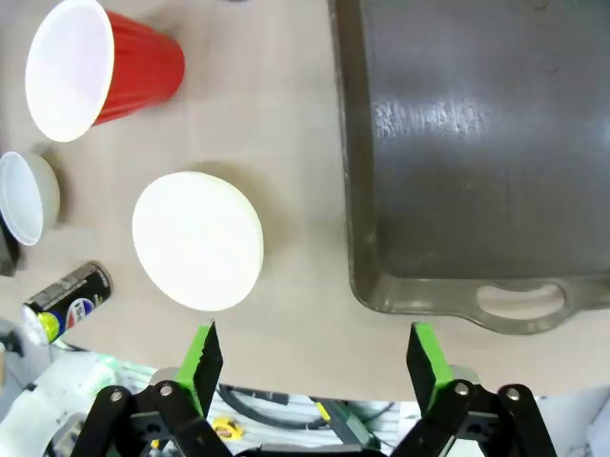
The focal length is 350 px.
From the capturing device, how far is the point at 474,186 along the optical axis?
23.4cm

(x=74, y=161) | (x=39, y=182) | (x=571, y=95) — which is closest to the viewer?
(x=571, y=95)

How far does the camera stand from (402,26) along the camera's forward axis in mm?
203

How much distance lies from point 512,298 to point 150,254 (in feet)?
0.996

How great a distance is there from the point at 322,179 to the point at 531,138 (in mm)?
163

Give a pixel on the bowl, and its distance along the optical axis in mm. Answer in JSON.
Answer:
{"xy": [198, 240], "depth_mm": 260}

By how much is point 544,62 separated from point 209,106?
262 mm

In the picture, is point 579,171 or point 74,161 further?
point 74,161

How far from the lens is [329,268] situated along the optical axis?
0.287 meters

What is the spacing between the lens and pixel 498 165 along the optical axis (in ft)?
0.734

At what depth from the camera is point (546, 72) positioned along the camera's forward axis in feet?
0.619

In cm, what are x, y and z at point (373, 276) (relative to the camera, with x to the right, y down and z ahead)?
(5.0, 3.2, 26.9)

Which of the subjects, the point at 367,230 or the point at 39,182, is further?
the point at 39,182

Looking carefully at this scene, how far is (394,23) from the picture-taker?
0.204m

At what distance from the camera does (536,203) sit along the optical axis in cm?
22.6

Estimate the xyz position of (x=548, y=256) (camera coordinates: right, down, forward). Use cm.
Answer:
(19.7, 1.7, 23.8)

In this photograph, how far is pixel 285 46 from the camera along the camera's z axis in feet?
0.754

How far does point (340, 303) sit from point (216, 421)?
505mm
